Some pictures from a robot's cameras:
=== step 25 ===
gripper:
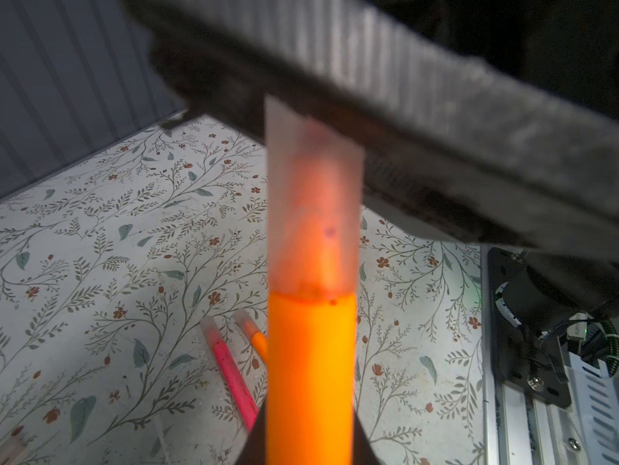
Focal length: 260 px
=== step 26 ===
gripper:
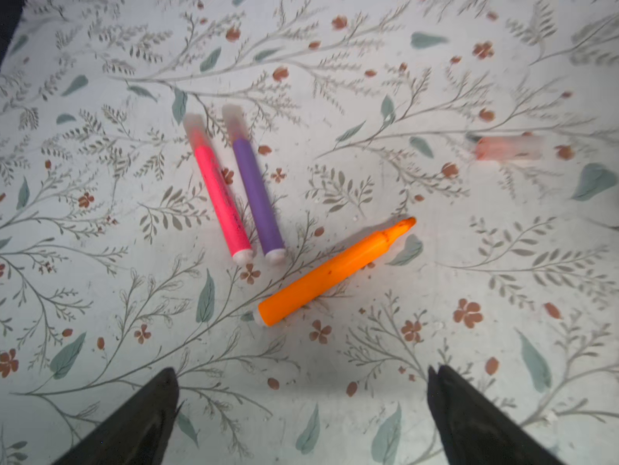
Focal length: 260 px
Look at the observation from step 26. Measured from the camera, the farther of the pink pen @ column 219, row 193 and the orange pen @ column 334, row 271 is the pink pen.
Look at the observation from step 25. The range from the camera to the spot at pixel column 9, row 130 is 16.3 inches.
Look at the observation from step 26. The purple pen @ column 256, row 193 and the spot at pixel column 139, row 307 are 4.6 inches apart.
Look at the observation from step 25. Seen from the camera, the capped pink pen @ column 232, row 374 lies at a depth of 10.1 inches.
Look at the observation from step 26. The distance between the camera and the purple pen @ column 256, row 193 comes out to 7.6 inches.
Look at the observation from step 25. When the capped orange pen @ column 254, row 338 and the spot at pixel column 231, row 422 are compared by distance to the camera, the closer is the spot at pixel column 231, row 422.
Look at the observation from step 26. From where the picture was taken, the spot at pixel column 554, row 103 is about 7.8 inches away.
